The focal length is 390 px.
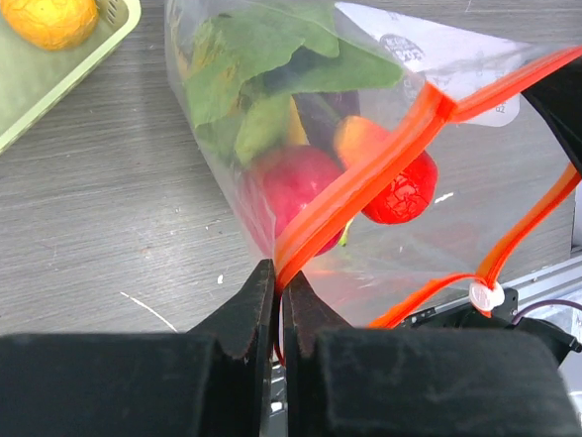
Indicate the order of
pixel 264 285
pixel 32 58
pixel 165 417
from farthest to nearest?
pixel 32 58 > pixel 264 285 > pixel 165 417

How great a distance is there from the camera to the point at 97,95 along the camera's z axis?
329 mm

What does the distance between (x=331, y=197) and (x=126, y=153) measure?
11.13 inches

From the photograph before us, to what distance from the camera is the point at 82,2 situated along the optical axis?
26.8 cm

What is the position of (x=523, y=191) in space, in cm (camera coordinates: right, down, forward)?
(34.4, -3.9, 57.8)

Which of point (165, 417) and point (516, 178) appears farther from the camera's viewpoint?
point (516, 178)

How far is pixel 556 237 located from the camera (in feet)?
2.077

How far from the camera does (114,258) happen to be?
1.171ft

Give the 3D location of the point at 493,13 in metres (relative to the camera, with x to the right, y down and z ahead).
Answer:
(0.256, -0.259, 0.496)

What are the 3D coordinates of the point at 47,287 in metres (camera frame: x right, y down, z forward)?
(-0.217, 0.062, 0.337)

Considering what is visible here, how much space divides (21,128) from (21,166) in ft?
0.293

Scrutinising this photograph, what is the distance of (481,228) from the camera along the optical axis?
556 mm

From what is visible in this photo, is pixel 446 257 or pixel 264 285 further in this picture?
pixel 446 257

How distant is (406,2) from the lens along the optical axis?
44.0cm

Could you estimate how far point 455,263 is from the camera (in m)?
0.546

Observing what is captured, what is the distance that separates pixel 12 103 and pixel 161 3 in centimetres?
15.0

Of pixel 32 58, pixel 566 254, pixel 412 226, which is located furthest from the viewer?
pixel 566 254

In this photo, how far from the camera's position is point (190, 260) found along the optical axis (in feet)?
1.271

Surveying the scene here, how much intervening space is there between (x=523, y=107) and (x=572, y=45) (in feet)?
0.408

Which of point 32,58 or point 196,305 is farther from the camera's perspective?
point 196,305

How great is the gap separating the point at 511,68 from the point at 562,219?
1.910ft

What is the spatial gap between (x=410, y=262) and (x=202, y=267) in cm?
27.3

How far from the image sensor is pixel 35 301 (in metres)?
0.335
